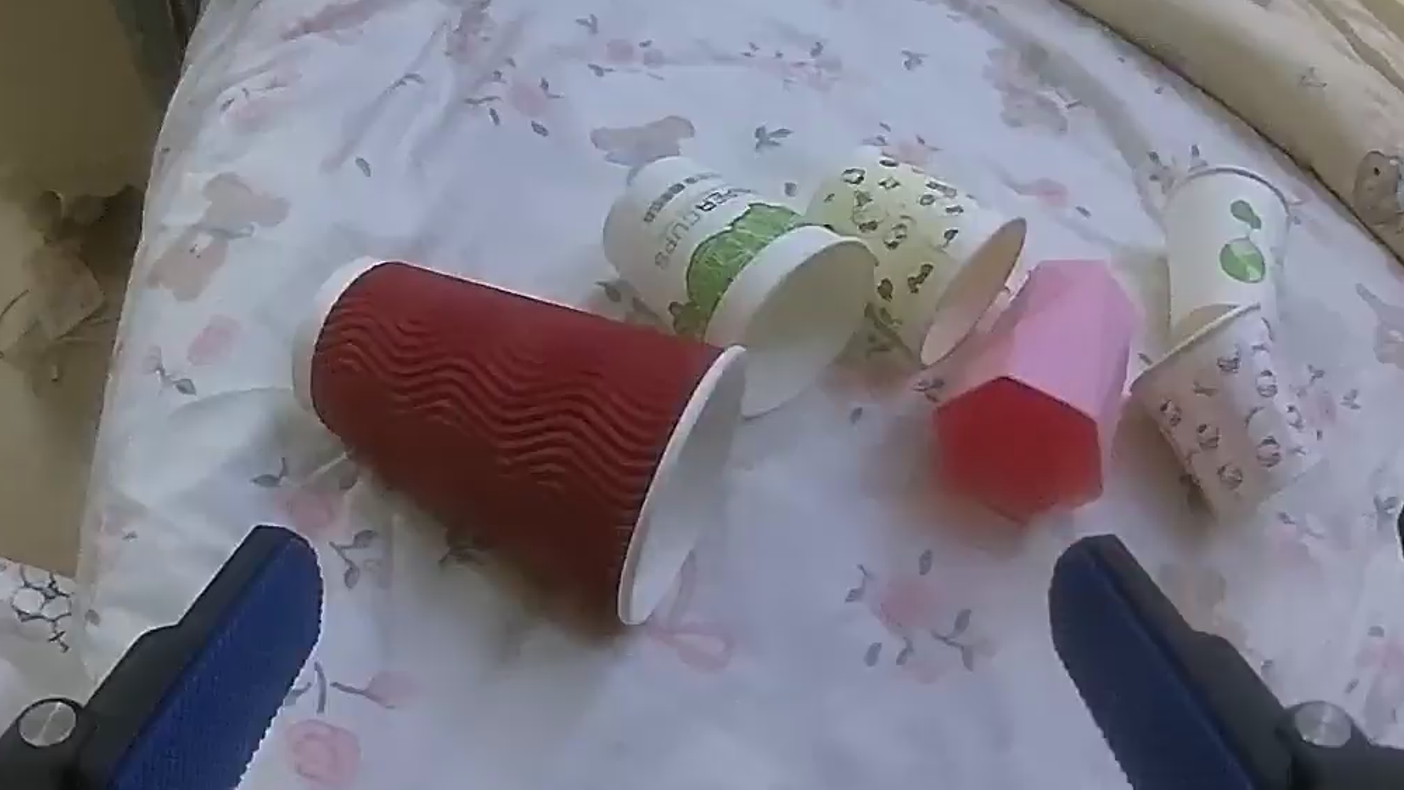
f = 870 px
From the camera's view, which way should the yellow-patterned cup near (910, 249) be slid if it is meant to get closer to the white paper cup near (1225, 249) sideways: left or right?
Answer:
right
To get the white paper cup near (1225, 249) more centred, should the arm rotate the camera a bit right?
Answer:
yes
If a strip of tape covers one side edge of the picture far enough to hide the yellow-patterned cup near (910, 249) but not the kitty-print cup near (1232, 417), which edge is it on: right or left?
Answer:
left
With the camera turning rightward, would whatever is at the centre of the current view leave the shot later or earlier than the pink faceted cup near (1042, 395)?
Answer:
earlier
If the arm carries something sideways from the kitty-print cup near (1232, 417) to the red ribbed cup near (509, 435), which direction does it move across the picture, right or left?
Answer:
left
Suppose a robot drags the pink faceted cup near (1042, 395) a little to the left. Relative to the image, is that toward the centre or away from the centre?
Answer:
toward the centre
